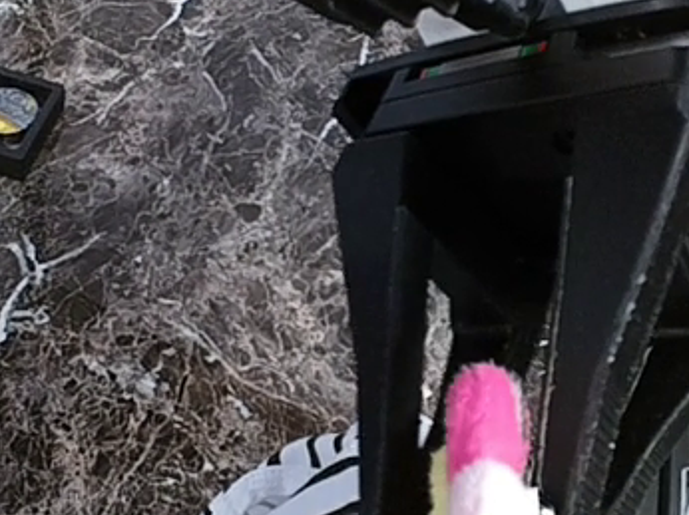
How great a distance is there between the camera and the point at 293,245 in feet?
1.382

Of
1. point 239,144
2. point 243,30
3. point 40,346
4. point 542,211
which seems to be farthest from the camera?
point 243,30

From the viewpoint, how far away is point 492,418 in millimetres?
87

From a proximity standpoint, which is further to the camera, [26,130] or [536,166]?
[26,130]

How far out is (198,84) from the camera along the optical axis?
18.67 inches

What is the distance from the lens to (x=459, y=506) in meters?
0.081

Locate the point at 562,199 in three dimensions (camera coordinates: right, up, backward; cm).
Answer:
(4.4, 1.2, -13.2)

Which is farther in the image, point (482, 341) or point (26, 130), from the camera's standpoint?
point (26, 130)

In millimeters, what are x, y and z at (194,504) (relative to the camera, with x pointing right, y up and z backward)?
(-75, -117, -311)

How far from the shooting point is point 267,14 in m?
0.548

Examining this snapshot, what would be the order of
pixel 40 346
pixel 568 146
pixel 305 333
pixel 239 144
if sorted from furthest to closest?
pixel 239 144 > pixel 305 333 > pixel 40 346 > pixel 568 146

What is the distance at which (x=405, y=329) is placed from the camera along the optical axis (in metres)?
0.121

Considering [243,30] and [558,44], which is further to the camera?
[243,30]

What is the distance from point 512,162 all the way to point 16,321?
0.297 meters

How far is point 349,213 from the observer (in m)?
0.132

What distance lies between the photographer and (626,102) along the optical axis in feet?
0.327

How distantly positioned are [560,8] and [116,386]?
0.284 m

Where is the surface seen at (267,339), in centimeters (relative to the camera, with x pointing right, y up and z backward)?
(-4.3, -4.5, -37.8)

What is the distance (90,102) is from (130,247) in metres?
0.121

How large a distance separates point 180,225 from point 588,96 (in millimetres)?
327

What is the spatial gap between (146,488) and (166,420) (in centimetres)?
3.7

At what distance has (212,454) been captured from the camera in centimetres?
32.9
